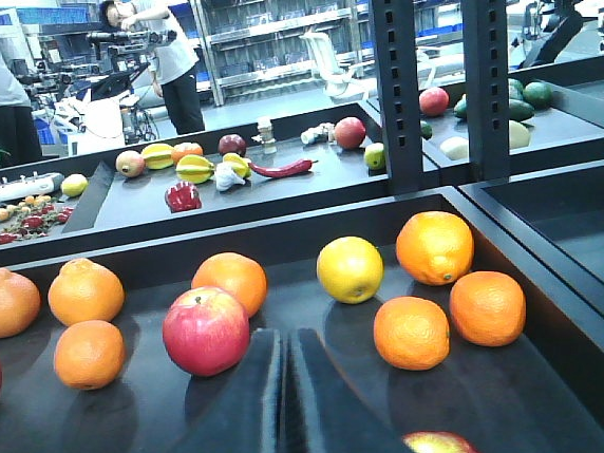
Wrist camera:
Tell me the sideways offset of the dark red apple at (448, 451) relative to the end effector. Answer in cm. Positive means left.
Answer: -10.9
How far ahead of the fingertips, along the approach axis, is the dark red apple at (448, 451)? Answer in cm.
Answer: 16.3
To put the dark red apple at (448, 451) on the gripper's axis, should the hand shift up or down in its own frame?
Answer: down
